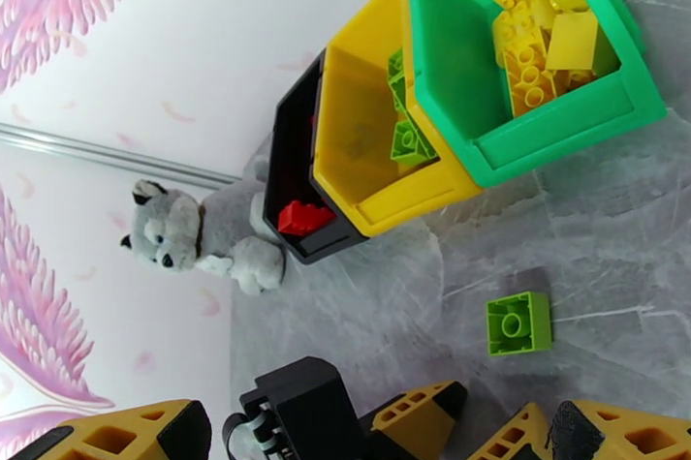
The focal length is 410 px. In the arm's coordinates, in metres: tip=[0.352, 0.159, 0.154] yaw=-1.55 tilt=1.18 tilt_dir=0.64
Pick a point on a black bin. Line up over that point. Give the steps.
Black bin: pixel (295, 152)
Where the gripper would land: (616, 382)
Offset right in the picture ≈ -0.283 m
Offset up in the picture ≈ 0.250 m
Picture right, in the arm's axes = (cos(yaw), sin(yaw)) = (cos(-1.55), sin(-1.55)) = (0.021, -1.000)
Picture up, in the arm's axes = (-sin(yaw), cos(yaw)) = (1.000, 0.021)
Move = offset right × picture right + offset up × picture up = -0.283 × (0.021, -1.000) + 0.250 × (1.000, 0.021) = (0.244, 0.288) m
Goal = tip + move = (0.352, 0.159) + (0.244, 0.288) = (0.596, 0.447) m
Distance to move = √(0.244² + 0.288²) = 0.377 m
Lined up to begin with (within 0.02 m)? 0.377 ≥ 0.02, so no
